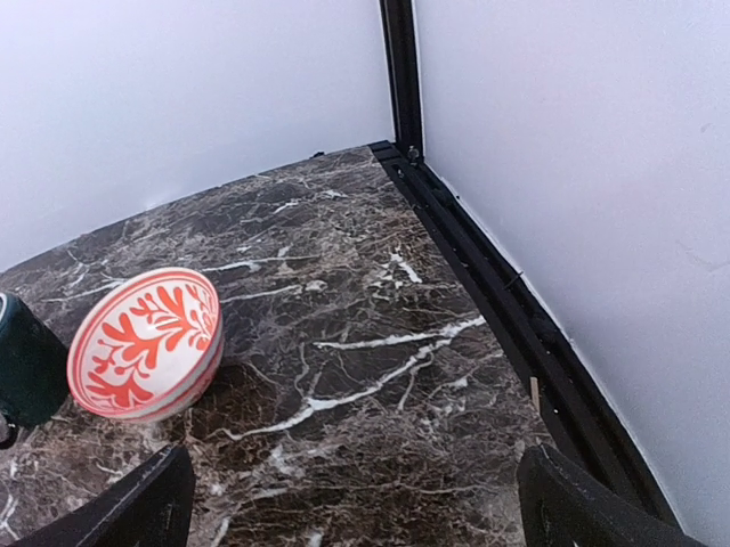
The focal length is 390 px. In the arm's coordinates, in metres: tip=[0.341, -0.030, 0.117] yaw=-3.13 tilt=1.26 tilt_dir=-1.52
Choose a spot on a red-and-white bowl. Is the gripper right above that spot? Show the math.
Red-and-white bowl: pixel (145, 350)
Spot straight below the gripper: (384, 533)
Offset right in the image ≈ -0.167 m
Offset up in the image ≈ 0.115 m
Image right, in the arm's axes = (cos(yaw), sin(yaw)) = (cos(-3.13), sin(-3.13)) = (-1.000, -0.012)
Image up, in the arm's axes = (-sin(yaw), cos(yaw)) = (0.012, -1.000)
Move = offset right × image right + offset up × image up = -0.167 × (-1.000, -0.012) + 0.115 × (0.012, -1.000) = (0.168, -0.113) m
Target = tip + move = (0.341, -0.030) + (0.168, -0.113) = (0.509, -0.143) m
Length of the move = √(0.168² + (-0.113)²) = 0.202 m
Lined up (within 0.02 m)? 0.202 ≥ 0.02, so no
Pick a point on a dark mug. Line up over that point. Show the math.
Dark mug: pixel (34, 386)
Spot straight below the gripper: (384, 533)
Offset right in the image ≈ -0.263 m
Offset up in the image ≈ 0.072 m
Image right, in the arm's axes = (cos(yaw), sin(yaw)) = (cos(-3.13), sin(-3.13)) = (-1.000, -0.012)
Image up, in the arm's axes = (-sin(yaw), cos(yaw)) = (0.012, -1.000)
Move = offset right × image right + offset up × image up = -0.263 × (-1.000, -0.012) + 0.072 × (0.012, -1.000) = (0.264, -0.069) m
Target = tip + move = (0.341, -0.030) + (0.264, -0.069) = (0.605, -0.099) m
Length of the move = √(0.264² + (-0.069)²) = 0.273 m
Already lined up (within 0.02 m)? 0.273 ≥ 0.02, so no
